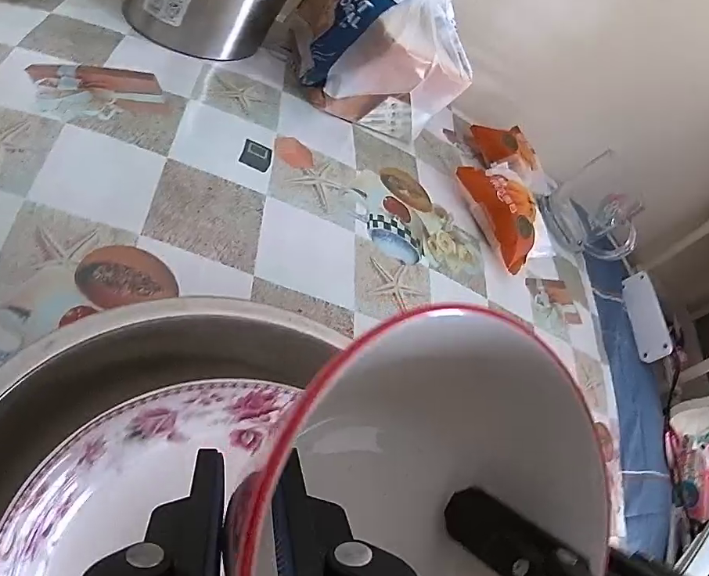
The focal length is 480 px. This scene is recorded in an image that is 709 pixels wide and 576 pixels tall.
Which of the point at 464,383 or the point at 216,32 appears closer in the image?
the point at 464,383

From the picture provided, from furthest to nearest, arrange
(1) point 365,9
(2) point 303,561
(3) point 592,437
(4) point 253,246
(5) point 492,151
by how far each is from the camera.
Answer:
(5) point 492,151
(1) point 365,9
(4) point 253,246
(3) point 592,437
(2) point 303,561

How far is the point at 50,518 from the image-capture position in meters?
0.114

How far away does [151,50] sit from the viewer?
312 mm

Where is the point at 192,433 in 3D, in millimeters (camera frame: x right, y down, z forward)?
(-57, 52, 158)

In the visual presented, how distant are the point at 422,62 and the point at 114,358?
0.302 metres

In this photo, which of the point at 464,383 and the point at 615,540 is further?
the point at 615,540

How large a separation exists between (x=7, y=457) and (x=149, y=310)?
0.069 metres

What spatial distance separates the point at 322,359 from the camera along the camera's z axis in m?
0.190

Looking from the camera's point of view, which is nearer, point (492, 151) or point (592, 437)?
point (592, 437)

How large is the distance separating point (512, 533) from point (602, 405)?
389mm

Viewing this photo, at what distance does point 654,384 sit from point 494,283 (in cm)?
38.0

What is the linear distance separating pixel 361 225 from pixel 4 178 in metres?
0.232

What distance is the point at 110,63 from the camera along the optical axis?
0.925 ft

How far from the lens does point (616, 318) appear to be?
0.557m

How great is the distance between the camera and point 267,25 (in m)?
0.358

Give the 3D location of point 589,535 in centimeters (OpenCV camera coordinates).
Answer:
(7.5, 6.9, 11.8)

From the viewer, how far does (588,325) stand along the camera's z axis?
1.633ft

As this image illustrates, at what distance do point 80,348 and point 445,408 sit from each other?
0.119m

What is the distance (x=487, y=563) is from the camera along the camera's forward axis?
0.420ft

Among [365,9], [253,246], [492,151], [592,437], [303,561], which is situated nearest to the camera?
[303,561]

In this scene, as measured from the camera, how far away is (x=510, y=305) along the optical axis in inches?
16.13

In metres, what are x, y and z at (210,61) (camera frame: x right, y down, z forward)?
(-0.104, -0.183, 0.341)
